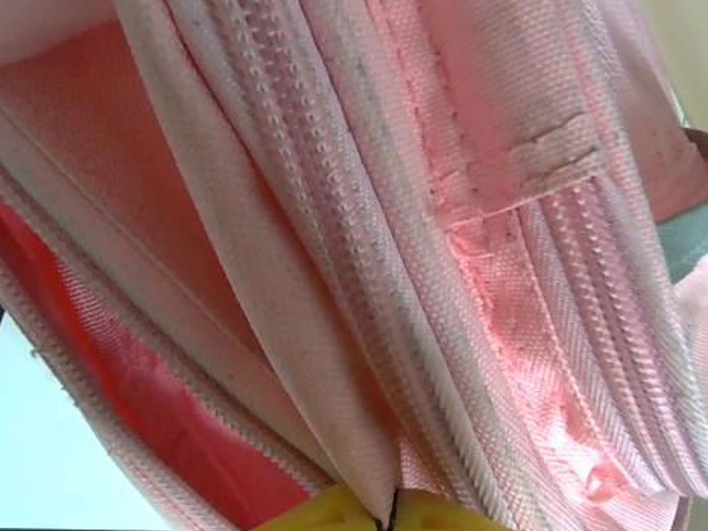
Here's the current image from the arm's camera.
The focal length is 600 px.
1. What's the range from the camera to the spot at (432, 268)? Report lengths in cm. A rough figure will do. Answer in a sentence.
Along the camera's viewing axis, the spot at (432, 268) is 8 centimeters out.
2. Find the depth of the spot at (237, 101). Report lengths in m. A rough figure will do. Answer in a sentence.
Looking through the camera, the spot at (237, 101) is about 0.07 meters away.
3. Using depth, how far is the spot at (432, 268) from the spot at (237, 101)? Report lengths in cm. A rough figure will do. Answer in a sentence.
The spot at (237, 101) lies at a distance from the spot at (432, 268) of about 3 centimeters.
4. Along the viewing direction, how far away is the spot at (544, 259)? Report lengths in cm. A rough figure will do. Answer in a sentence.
The spot at (544, 259) is at a depth of 9 centimeters.
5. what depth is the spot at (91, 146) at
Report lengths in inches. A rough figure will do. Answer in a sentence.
From the viewpoint of this photo, the spot at (91, 146) is 4 inches away.
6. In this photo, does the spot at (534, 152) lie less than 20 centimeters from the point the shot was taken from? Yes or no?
yes
